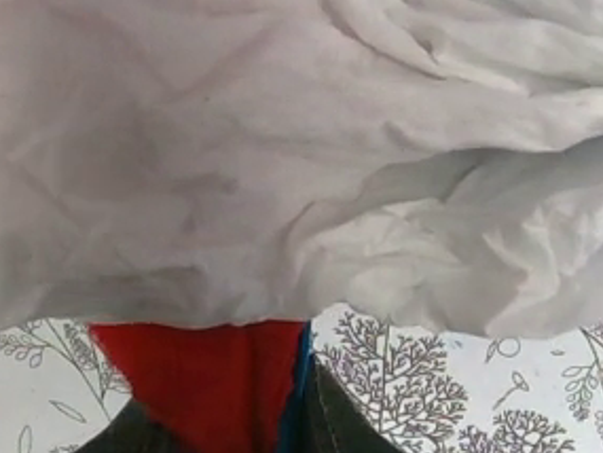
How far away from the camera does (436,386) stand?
0.22 meters

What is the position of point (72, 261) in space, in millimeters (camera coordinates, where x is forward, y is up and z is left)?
(89, -4, 25)

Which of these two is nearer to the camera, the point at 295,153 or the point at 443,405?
the point at 295,153

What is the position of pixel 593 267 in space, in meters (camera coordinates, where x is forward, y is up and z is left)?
(0.097, -0.005, -0.033)

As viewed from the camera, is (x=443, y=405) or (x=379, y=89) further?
(x=443, y=405)

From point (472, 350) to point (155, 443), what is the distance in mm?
126

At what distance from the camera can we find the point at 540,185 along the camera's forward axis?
0.305 feet

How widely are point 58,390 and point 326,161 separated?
157 mm

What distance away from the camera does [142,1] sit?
85 millimetres

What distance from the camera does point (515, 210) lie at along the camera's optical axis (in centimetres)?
9.2

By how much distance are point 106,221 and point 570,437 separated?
170 millimetres

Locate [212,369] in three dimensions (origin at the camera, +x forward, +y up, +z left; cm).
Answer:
(11.2, -1.9, 1.2)

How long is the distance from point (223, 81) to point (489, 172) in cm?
3.1

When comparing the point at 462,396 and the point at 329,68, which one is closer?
the point at 329,68

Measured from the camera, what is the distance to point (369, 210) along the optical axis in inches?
3.71

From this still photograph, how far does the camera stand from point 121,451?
99mm

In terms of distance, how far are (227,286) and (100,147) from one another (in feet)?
0.07

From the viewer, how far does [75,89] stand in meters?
0.08

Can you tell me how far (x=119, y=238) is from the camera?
3.52 inches

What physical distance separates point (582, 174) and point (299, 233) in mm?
32

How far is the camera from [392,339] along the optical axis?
213 millimetres
